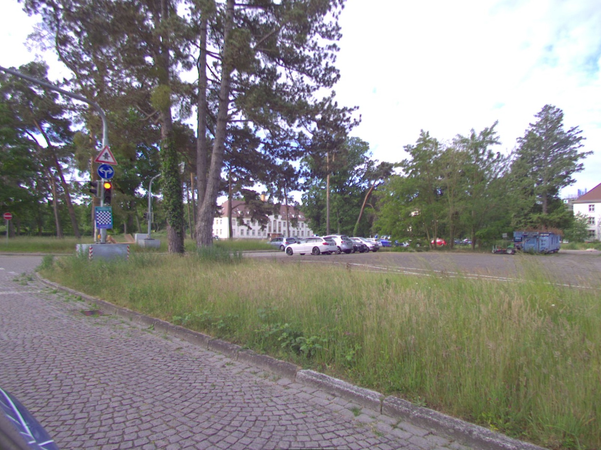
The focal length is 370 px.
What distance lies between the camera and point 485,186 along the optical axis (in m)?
28.5

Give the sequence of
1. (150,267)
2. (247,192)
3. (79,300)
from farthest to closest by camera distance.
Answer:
(247,192), (150,267), (79,300)

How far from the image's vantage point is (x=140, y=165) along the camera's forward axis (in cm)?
4417

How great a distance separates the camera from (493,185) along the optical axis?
27812 mm

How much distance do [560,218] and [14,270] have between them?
282 feet

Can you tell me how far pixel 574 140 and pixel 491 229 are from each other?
216ft

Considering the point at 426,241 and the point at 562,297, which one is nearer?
the point at 562,297

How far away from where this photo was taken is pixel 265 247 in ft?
133

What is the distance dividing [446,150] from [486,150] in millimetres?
3285

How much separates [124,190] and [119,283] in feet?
123

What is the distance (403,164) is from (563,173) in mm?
58073

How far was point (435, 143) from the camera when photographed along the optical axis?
32.0 meters

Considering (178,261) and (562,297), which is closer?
(562,297)

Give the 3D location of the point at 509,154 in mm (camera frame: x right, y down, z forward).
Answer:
(16356, -5395, 28764)

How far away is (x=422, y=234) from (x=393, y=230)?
2.89m

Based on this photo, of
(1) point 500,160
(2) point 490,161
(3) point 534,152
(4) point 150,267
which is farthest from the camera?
(3) point 534,152

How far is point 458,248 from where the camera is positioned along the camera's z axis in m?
33.6

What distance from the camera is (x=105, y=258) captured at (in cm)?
1187

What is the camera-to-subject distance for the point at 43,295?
10.1 m

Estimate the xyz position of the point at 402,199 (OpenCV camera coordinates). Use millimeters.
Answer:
(9632, -2312, 34923)

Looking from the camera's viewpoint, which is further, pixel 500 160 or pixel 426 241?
pixel 426 241

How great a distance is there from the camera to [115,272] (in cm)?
1107

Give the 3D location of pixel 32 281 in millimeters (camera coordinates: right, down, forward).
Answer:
(-8925, 1830, 12821)
